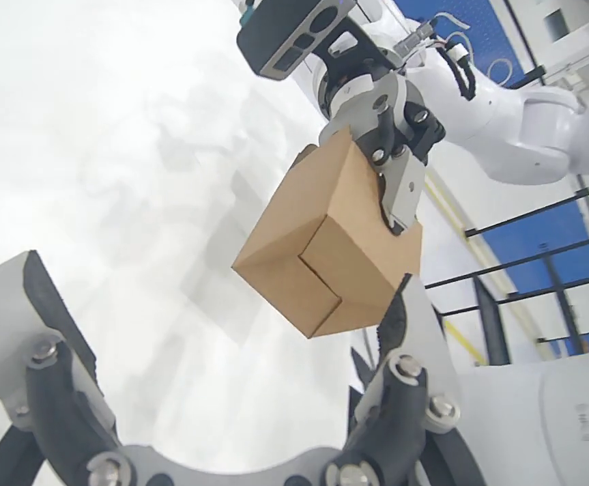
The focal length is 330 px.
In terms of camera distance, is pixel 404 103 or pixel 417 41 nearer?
pixel 404 103

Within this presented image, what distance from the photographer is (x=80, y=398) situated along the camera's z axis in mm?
60

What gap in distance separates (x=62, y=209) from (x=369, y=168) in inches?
8.00

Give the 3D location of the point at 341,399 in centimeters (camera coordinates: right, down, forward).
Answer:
(5.6, 18.4, 38.8)

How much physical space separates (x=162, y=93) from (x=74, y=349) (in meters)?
0.310

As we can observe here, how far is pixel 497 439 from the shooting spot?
1.304 ft

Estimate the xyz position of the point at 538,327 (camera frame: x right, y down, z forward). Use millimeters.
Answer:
(2755, 967, 4073)

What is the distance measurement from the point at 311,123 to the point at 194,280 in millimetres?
417

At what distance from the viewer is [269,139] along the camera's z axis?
0.456 m

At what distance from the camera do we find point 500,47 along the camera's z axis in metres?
2.586

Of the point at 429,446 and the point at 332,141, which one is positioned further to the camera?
the point at 332,141

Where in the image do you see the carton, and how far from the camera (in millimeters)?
[327, 248], 175 millimeters

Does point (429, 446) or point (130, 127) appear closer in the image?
point (429, 446)

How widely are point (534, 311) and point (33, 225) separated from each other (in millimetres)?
4823

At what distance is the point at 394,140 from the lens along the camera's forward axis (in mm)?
217

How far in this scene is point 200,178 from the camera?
319 mm

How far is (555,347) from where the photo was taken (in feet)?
13.997

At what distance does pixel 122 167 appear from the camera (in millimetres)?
249
